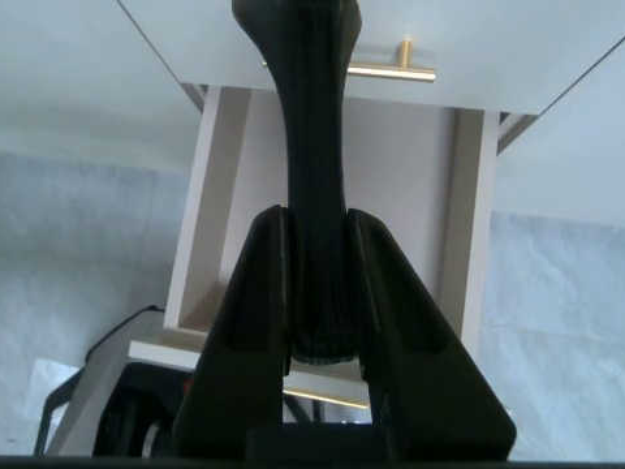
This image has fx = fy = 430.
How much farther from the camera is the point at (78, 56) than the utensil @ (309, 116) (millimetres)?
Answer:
295mm.
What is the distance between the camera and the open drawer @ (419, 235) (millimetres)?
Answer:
664mm.
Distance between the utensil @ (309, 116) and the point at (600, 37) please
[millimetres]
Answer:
319mm.
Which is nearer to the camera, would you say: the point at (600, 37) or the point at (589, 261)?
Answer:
The point at (600, 37).
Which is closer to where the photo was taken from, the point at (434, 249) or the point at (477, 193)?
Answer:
The point at (477, 193).
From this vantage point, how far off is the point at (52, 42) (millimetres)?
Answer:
410mm.
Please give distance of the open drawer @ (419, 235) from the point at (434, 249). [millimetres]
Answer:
30mm.
